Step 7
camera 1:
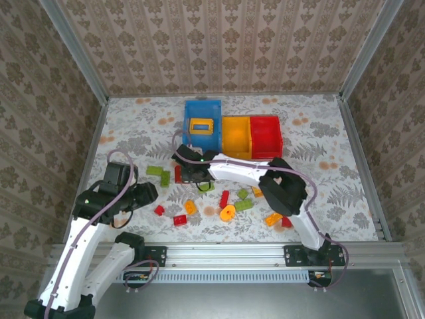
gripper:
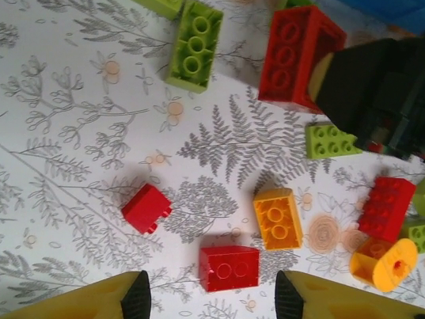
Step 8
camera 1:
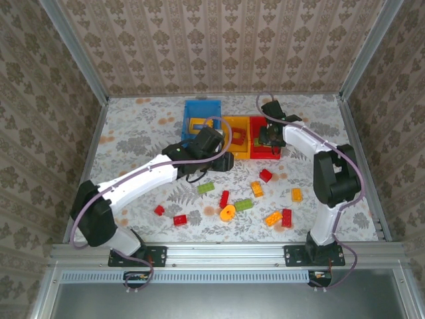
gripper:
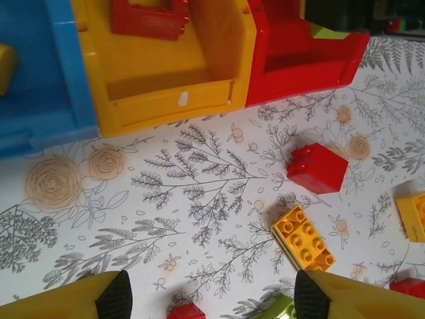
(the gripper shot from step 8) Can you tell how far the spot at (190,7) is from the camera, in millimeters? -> 293
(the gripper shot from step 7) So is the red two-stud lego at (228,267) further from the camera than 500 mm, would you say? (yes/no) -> No
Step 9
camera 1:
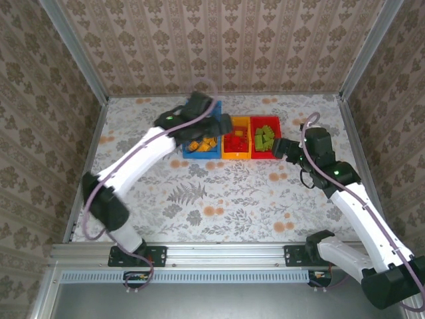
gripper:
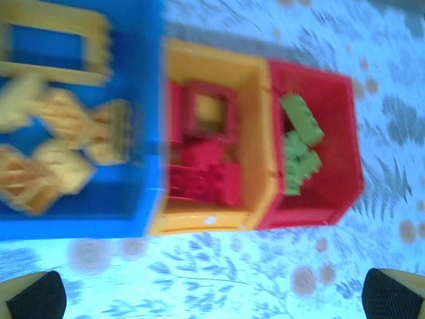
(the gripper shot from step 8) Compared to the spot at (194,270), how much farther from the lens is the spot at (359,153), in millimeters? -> 80
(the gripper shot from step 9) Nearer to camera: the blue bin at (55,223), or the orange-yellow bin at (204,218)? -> blue bin
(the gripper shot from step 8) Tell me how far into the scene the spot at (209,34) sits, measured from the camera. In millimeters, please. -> 275
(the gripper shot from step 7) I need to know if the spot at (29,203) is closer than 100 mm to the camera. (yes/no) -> No
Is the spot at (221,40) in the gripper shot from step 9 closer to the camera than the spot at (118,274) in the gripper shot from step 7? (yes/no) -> No
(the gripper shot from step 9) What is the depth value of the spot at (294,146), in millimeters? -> 377
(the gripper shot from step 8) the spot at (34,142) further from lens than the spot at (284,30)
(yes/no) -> No
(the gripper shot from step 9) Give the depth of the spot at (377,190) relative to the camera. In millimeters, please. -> 472
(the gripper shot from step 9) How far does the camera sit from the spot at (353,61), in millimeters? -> 502
